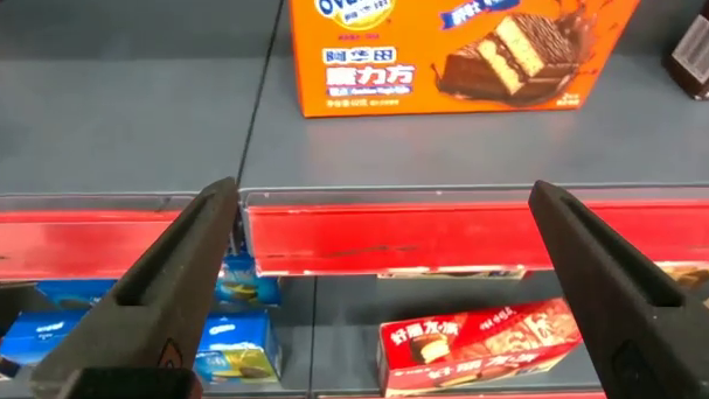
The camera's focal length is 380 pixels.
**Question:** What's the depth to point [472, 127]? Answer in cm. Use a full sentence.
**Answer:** Seen from the camera, point [472, 127] lies at a depth of 23.6 cm.

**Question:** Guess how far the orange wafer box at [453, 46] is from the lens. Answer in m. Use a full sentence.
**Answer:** In this image, the depth of the orange wafer box at [453, 46] is roughly 0.210 m.

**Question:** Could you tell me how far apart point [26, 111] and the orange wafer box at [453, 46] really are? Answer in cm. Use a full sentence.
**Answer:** From point [26, 111] to the orange wafer box at [453, 46] it is 27.2 cm.

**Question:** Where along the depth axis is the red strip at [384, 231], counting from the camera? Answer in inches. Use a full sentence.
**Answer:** The estimated depth of the red strip at [384, 231] from the camera is 8.1 in.

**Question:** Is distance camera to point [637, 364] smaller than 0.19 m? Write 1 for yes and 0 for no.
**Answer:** 1

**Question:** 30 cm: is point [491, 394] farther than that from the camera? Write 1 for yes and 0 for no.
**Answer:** 1

